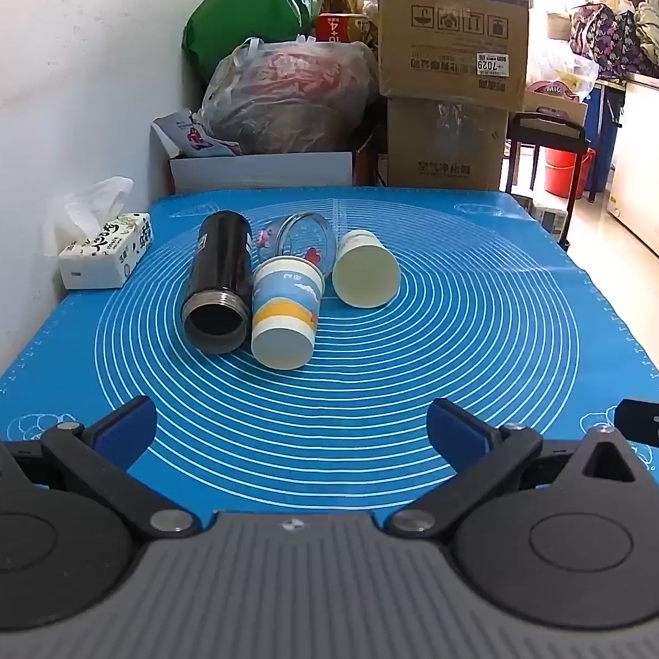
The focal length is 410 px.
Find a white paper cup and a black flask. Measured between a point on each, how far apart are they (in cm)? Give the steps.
White paper cup: at (365, 268), depth: about 39.2 cm
Black flask: at (219, 279), depth: about 36.2 cm
Gap across the image: about 13.6 cm
Depth gap = 39.2 - 36.2 = 3.0 cm
Distance = sqrt(gap across the image^2 + depth gap^2) = sqrt(13.6^2 + 3.0^2) = 13.9 cm
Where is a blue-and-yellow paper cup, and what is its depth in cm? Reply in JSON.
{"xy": [287, 307], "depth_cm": 33.1}
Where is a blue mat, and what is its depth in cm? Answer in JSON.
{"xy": [458, 340], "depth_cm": 36.2}
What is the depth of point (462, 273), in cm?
45.8
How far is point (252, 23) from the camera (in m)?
0.72
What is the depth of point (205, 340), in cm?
35.4
